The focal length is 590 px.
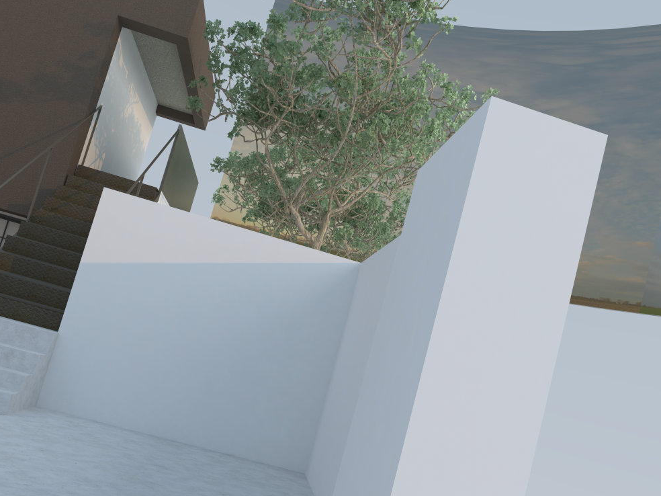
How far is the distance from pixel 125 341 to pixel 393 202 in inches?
366

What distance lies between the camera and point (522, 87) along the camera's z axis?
20150mm

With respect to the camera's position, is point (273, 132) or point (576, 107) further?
point (576, 107)

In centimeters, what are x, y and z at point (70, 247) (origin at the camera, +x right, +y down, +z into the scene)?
(-306, 0, 701)

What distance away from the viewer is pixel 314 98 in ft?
26.6

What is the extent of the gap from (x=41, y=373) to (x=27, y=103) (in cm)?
430

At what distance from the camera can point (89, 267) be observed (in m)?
5.87

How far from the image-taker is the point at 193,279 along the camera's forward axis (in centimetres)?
599

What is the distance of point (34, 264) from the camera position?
6.46m

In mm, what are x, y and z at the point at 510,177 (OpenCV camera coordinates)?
(674, -263, 2266)

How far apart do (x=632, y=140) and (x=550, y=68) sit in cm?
375

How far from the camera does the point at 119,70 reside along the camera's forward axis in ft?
30.2

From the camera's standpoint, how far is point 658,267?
16.3 m

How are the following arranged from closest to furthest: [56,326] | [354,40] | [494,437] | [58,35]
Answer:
1. [494,437]
2. [56,326]
3. [354,40]
4. [58,35]

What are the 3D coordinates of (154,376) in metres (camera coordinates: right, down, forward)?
(-1.75, 1.27, 5.78)

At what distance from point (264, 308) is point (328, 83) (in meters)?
3.37

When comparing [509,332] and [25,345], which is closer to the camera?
[509,332]

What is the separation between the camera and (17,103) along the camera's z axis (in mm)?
8140

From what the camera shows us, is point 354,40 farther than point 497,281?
Yes

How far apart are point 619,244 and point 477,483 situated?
17.0 metres

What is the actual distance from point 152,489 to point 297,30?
22.9 ft

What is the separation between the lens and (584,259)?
17577mm

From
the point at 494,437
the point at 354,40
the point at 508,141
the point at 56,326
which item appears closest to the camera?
the point at 494,437
